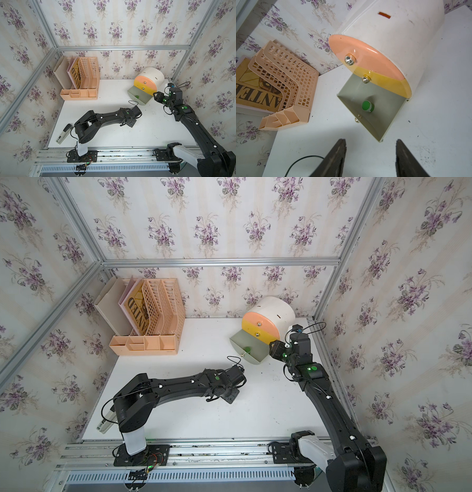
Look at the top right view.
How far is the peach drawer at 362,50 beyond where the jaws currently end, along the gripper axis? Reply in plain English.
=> Projected onto the approach axis, the distance from the fingertips to the peach drawer at 362,50 comes to 10.4 centimeters.
